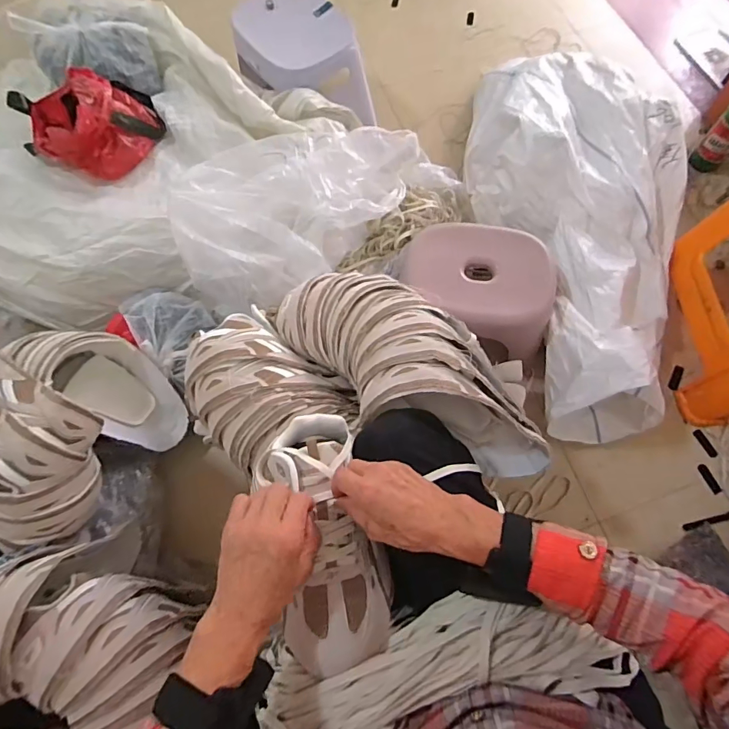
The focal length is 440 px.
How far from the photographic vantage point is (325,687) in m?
0.403

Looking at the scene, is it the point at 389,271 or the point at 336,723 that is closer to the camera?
the point at 336,723

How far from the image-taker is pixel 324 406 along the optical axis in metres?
0.606

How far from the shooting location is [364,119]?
1063 millimetres

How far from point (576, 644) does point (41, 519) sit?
68.8 cm

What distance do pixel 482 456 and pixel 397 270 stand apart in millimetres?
454

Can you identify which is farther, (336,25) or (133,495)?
(336,25)

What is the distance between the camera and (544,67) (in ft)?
3.129

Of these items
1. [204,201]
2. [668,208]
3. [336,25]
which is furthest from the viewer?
[336,25]

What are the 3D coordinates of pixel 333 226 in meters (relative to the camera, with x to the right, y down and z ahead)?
(-0.058, -0.275, 0.865)

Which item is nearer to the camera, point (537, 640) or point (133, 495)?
point (537, 640)

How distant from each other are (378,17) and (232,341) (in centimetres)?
127.8

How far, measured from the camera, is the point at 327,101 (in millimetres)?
967

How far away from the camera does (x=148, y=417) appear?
0.861m

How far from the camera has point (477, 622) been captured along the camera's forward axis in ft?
1.298

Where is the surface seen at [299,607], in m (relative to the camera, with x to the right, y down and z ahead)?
(-0.059, 0.228, 0.424)

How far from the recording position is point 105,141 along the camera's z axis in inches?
34.66

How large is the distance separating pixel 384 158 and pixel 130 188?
1.700ft

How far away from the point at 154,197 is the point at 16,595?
707mm

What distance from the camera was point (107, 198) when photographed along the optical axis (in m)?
0.903

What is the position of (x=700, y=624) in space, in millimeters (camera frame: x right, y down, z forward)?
(225, 172, 282)

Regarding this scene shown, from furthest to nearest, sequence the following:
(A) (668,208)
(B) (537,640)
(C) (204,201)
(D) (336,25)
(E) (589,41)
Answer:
(E) (589,41)
(D) (336,25)
(A) (668,208)
(C) (204,201)
(B) (537,640)

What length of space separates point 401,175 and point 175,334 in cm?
56.0
